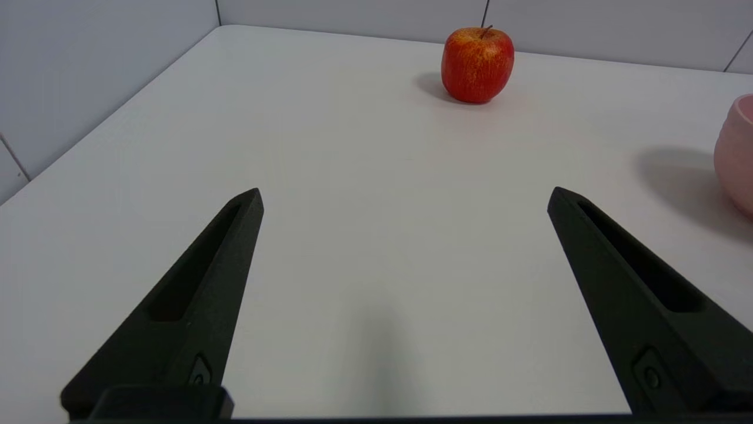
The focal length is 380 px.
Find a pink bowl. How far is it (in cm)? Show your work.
Pixel: (733, 152)
Opposite edges: (733, 102), (733, 202)
Apparent size = 202 - 102 = 100 px
Physical size: about 8.0 cm
Distance from the camera = focal length * physical size / apparent size = 380 * 8.0 / 100 = 30.4 cm
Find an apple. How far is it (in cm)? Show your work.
Pixel: (479, 52)
Opposite edges: (477, 27), (477, 103)
Apparent size = 103 - 27 = 76 px
Physical size: about 8.0 cm
Distance from the camera = focal length * physical size / apparent size = 380 * 8.0 / 76 = 40.0 cm
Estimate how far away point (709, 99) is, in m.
0.510
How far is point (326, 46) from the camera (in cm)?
54.4
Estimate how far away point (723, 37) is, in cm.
58.2
